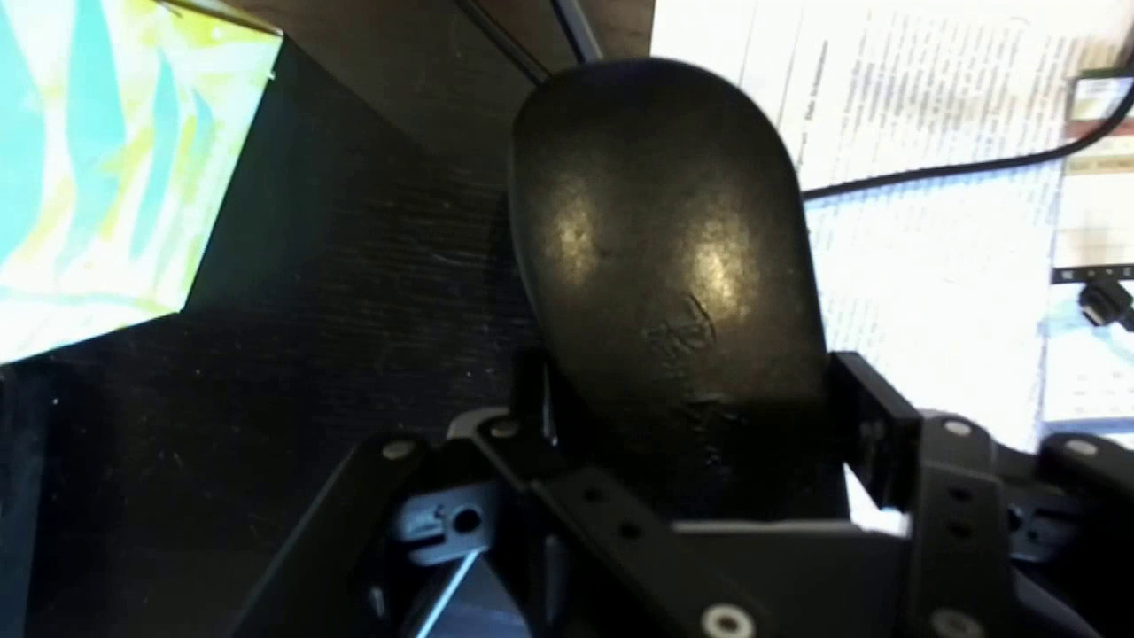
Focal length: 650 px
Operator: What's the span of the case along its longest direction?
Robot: 10.8 cm.
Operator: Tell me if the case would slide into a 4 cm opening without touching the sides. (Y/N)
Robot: N.
